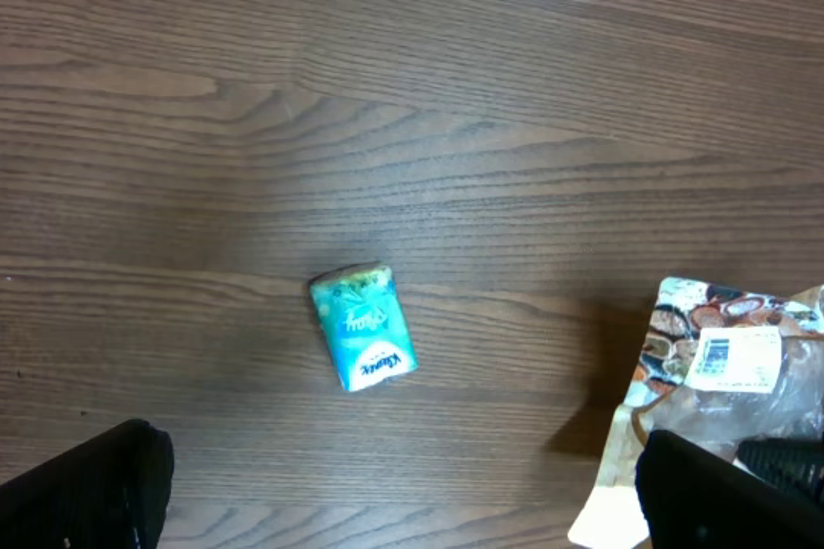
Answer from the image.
Real-world size, the white label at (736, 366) vs the teal packet: the larger one is the teal packet.
The photo shows the teal packet, relative to the white label, on the left.
